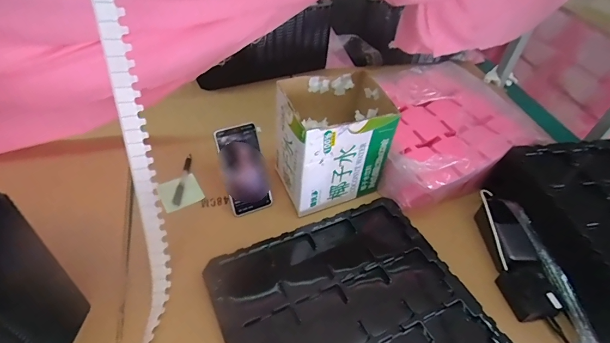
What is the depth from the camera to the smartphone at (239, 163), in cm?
69.0
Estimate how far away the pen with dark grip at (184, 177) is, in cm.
75.2
